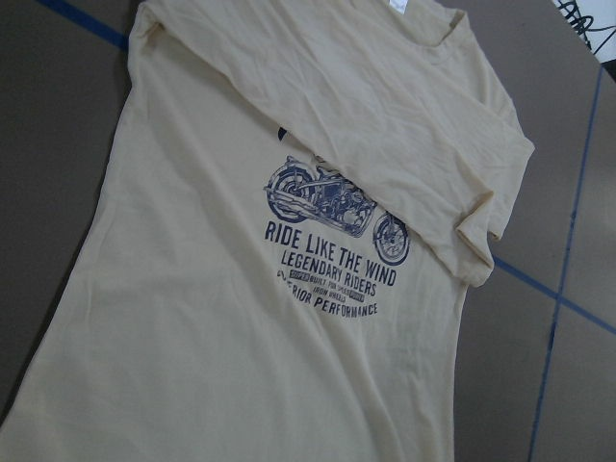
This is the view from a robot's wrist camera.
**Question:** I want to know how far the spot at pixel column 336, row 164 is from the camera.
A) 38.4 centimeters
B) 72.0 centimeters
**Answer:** A

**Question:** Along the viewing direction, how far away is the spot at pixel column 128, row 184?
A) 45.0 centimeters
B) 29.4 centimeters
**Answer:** B

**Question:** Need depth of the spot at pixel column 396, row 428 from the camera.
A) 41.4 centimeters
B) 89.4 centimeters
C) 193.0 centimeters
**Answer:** A

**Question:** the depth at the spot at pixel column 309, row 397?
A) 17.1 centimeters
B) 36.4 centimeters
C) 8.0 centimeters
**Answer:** B

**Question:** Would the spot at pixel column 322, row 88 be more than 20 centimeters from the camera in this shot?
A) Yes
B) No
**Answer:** A

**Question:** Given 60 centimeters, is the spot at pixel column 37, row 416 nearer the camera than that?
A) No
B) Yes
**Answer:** B

